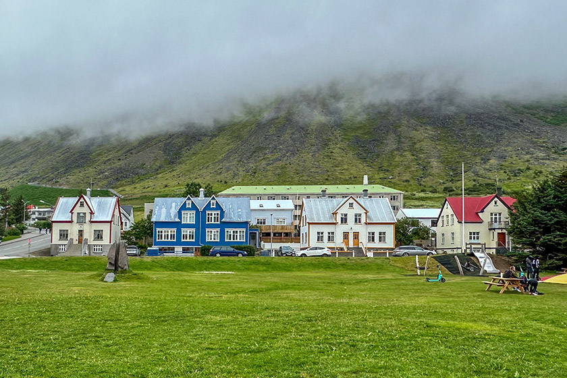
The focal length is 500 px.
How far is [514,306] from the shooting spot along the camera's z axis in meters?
21.0

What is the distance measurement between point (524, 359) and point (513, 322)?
4889 millimetres

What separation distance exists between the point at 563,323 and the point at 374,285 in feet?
52.6

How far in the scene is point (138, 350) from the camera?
12789 mm

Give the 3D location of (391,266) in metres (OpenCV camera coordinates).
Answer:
(11.83, 8.52, 54.72)

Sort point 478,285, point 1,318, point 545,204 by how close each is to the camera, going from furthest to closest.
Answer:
point 545,204 → point 478,285 → point 1,318

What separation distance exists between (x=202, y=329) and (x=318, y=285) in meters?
17.8

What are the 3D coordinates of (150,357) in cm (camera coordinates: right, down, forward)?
(-321, 408, 1214)

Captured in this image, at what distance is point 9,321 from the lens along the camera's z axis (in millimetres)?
16047

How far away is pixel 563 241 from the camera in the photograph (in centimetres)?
5038

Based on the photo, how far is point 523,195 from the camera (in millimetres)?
69000

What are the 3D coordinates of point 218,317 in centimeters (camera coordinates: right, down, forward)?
(-223, 440, 1716)

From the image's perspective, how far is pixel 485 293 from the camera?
1046 inches

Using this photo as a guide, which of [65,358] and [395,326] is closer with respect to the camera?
[65,358]

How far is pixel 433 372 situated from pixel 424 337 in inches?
121

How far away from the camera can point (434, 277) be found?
40.5 meters

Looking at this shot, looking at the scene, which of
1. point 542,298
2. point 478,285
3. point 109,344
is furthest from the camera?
point 478,285

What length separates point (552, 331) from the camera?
15.6 meters

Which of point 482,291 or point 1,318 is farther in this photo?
point 482,291

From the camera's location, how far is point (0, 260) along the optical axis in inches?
2066

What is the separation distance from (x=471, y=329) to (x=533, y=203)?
4758 cm

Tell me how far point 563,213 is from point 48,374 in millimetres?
54027

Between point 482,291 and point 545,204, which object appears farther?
point 545,204
